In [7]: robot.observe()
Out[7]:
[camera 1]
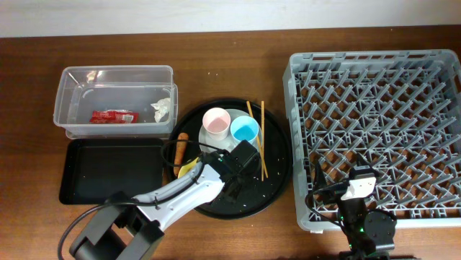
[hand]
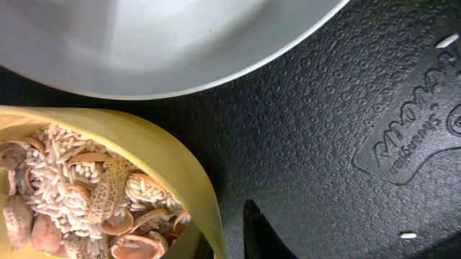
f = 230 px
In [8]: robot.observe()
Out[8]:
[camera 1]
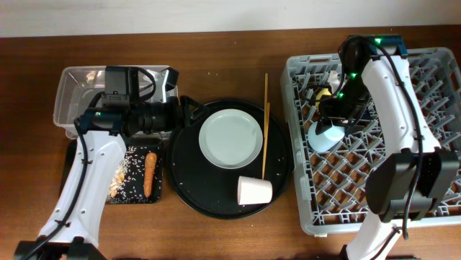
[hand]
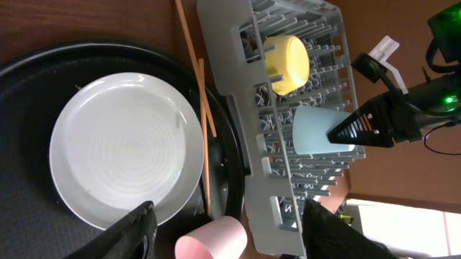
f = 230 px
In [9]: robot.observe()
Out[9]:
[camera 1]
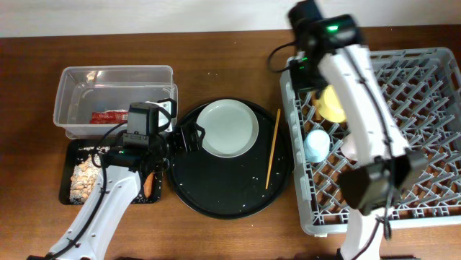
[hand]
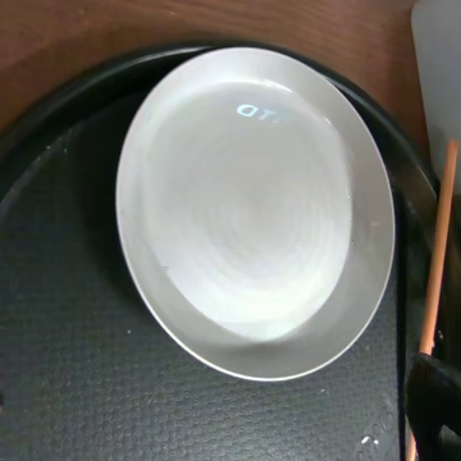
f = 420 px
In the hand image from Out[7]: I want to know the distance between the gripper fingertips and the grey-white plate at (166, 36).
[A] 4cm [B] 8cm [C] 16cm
[B]
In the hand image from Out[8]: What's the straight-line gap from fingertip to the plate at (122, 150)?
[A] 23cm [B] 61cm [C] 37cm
[A]
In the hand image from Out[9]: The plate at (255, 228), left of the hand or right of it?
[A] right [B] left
[A]
